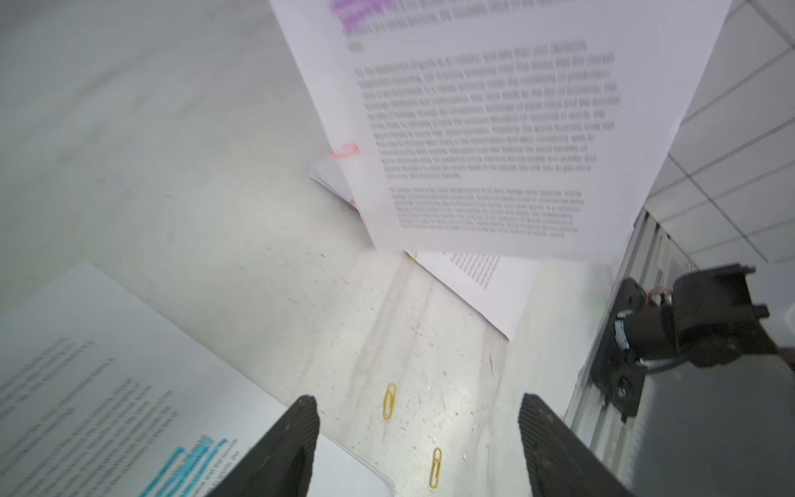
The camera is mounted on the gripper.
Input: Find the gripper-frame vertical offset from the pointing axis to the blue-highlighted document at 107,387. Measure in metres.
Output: 0.077 down
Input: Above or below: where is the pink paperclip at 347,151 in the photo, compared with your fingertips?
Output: above
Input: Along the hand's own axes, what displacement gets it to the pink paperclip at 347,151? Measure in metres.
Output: 0.046 to the left; 0.057 up; 0.145 forward
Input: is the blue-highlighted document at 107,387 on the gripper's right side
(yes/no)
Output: no
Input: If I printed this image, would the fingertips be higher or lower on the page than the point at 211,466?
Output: higher
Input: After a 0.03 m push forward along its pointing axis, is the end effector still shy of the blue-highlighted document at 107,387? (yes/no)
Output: yes
